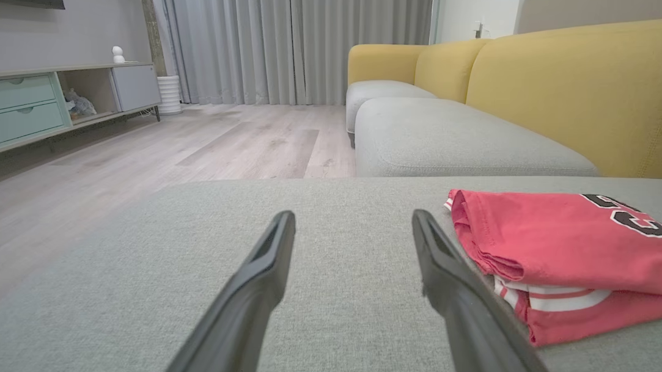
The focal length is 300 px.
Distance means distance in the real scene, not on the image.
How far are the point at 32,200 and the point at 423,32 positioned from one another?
11.949 feet

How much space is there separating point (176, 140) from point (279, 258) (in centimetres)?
235.4

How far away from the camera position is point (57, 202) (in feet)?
4.22

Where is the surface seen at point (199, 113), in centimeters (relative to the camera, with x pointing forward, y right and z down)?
(317.5, -134.8, -74.9)

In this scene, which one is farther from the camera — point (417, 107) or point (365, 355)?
point (417, 107)

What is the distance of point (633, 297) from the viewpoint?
0.657 ft

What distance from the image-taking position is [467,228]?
29.0 cm

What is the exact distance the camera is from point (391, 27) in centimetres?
339.1

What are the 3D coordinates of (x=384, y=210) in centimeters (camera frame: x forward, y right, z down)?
(36.0, 6.6, 3.0)

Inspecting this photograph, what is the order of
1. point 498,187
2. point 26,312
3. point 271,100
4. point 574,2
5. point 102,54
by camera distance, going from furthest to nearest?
1. point 271,100
2. point 102,54
3. point 574,2
4. point 498,187
5. point 26,312

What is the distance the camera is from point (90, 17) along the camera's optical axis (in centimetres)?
236.2

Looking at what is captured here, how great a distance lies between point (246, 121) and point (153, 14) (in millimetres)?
1372

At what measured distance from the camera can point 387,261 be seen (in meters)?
0.27

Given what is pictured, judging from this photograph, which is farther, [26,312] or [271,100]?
[271,100]

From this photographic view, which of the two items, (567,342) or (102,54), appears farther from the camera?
(102,54)

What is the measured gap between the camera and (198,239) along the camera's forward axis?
32.6 centimetres

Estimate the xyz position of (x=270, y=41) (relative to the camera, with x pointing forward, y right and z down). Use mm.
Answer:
(3492, -686, -1656)

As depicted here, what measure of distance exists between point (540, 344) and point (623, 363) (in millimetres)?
56

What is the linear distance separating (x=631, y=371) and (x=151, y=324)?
1.100 feet

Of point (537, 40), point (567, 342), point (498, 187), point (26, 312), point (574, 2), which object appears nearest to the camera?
point (567, 342)

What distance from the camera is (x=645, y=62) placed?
1.966ft

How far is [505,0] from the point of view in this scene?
174.9cm

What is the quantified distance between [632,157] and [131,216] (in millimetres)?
993
